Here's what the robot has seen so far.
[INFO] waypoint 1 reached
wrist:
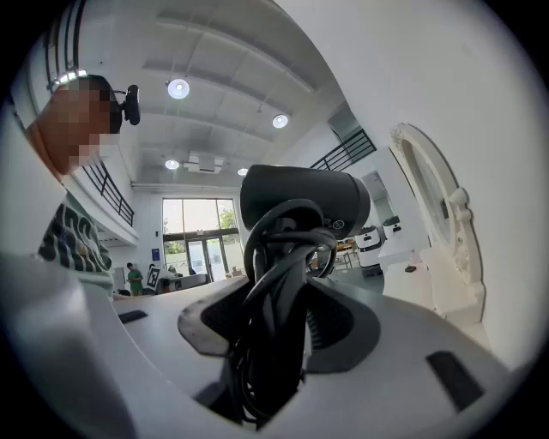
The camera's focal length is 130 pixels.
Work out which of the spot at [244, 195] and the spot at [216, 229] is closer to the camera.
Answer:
The spot at [244, 195]
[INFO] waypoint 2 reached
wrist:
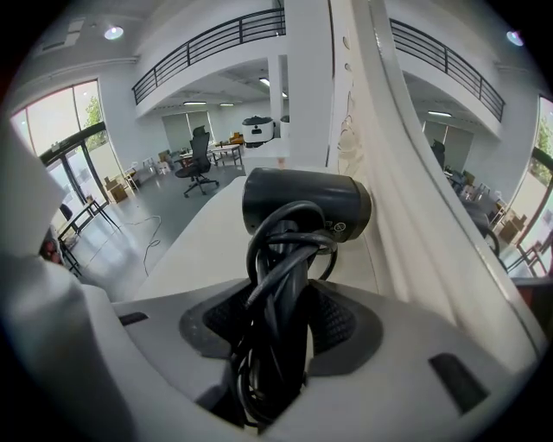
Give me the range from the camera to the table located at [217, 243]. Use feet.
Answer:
0.9 feet
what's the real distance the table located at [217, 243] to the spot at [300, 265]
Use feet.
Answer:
0.8 feet
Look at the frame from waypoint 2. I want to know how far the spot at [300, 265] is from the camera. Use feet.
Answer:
0.3 feet
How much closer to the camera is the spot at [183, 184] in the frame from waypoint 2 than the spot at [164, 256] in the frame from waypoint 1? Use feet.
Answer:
4.9 feet
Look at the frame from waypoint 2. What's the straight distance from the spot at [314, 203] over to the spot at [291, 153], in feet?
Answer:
2.7 feet
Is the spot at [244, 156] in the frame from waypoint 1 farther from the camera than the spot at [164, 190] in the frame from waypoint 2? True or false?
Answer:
True
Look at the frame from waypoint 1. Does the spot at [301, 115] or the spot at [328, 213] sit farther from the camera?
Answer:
The spot at [301, 115]
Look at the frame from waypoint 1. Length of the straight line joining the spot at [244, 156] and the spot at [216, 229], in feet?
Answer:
12.6 feet
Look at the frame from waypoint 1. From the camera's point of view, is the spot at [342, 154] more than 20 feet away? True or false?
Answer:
False
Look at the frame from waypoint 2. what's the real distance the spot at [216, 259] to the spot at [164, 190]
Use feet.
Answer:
12.1 feet
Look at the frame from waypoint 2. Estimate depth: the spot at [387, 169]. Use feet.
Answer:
0.4 feet
